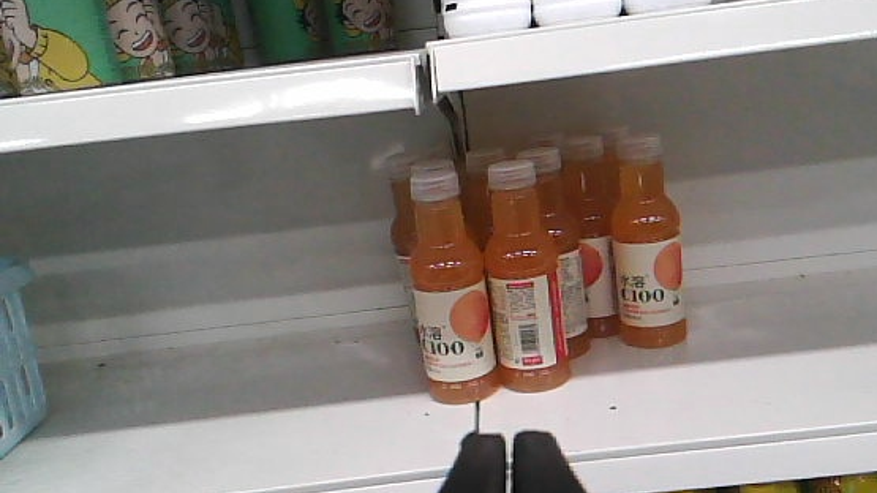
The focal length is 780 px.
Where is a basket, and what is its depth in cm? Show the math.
Pixel: (22, 397)
Edge pixels: (22, 264), (22, 438)
Size in pixels = 438 - 264 = 174 px
Real size: about 15.5 cm
Distance = focal length * real size / size in pixels = 780 * 15.5 / 174 = 69.5 cm
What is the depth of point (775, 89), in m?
0.82
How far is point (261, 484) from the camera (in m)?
0.59
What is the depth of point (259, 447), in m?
0.64
